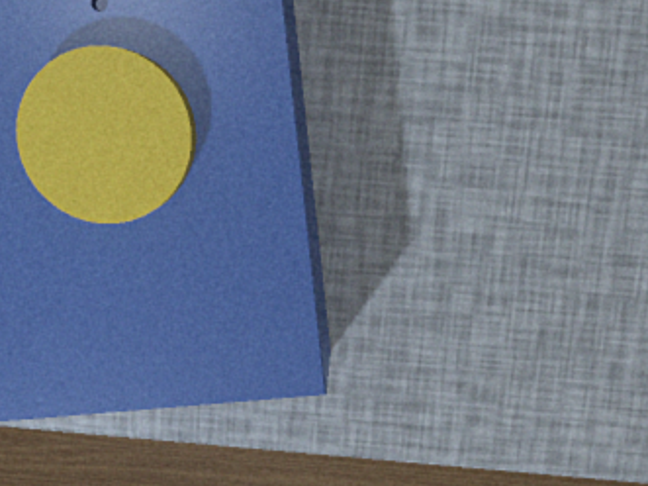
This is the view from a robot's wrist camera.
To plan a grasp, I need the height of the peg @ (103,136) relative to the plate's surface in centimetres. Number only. 0.7
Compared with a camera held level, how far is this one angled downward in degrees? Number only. 79
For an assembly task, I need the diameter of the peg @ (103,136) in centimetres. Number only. 4.6
